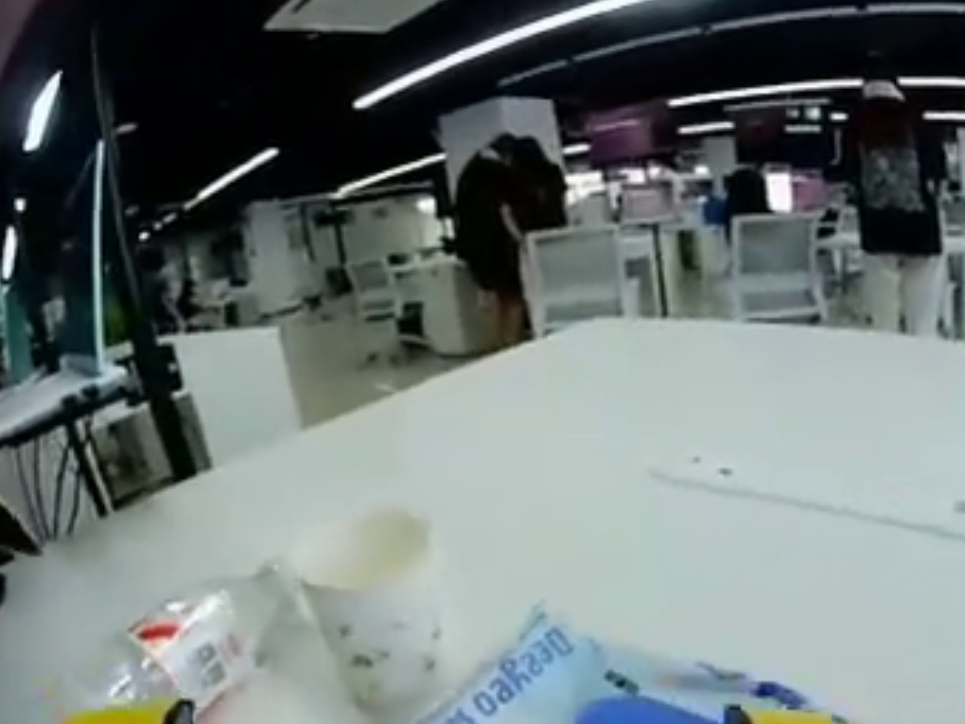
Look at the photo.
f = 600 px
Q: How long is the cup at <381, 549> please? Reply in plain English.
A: I make the cup at <381, 549> about 9 centimetres.
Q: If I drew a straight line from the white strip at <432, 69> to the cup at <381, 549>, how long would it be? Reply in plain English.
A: That's roughly 516 centimetres.
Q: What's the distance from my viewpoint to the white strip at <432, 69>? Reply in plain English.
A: Approximately 431 centimetres.
